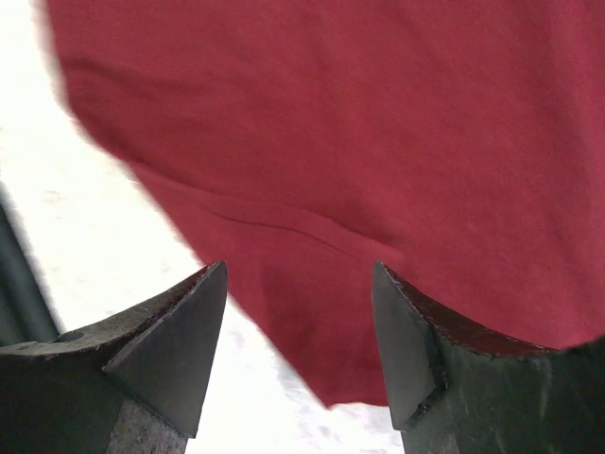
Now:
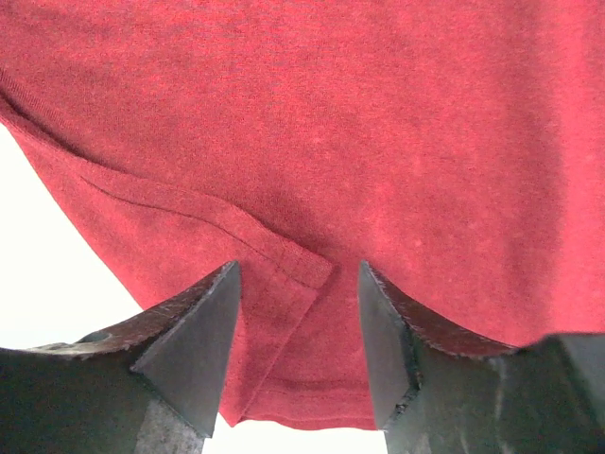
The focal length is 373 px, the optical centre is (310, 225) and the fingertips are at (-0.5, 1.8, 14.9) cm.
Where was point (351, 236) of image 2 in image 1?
[419, 230]
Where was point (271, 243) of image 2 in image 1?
[354, 243]
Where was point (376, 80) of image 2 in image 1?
[423, 98]
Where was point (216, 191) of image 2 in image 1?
[301, 204]
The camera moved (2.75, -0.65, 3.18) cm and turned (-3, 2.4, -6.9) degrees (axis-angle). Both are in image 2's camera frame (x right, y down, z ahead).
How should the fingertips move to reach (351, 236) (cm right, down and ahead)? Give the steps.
Same point in image 1: (419, 230)
Lens distortion: small
With the camera's turn undone = (419, 230) rotated by (3, -2.4, 6.9) degrees = (402, 223)
Parallax in x = 402 − 351 = 51 px
Pixels from centre = 402 − 310 = 92 px
Depth = (focal length × move right − pixels from centre × move ahead) / parallax = (373 × 2.75 − 92 × 3.18) / 51 = (1025.75 − 292.56) / 51 = 733.19 / 51 = 14.4 cm
Right of the camera = (x − centre x) × depth / focal length = (351 − 310) × 14.4 / 373 = 1.6 cm
Down from the camera = (y − centre y) × depth / focal length = (236 − 225) × 14.4 / 373 = 0.4 cm
Offset = (right, down, depth) − fingertips = (1.6, 0.4, 14.4) − (-0.5, 1.8, 14.9) = (2.1, -1.4, -0.5) cm
Between the fingers? maybe
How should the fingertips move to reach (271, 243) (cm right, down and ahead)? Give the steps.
Same point in image 1: (354, 243)
Lens distortion: small
With the camera's turn undone = (354, 243) rotated by (3, -2.4, 6.9) degrees = (337, 228)
Parallax in x = 337 − 271 = 66 px
Pixels from centre = 337 − 310 = 27 px
Depth = (focal length × move right − pixels from centre × move ahead) / parallax = (373 × 2.75 − 27 × 3.18) / 66 = (1025.75 − 85.86) / 66 = 939.89 / 66 = 14.2 cm
Right of the camera = (x − centre x) × depth / focal length = (271 − 310) × 14.2 / 373 = -1.5 cm
Down from the camera = (y − centre y) × depth / focal length = (243 − 225) × 14.2 / 373 = 0.7 cm
Offset = (right, down, depth) − fingertips = (-1.5, 0.7, 14.2) − (-0.5, 1.8, 14.9) = (-1.0, -1.1, -0.7) cm
Between the fingers? maybe
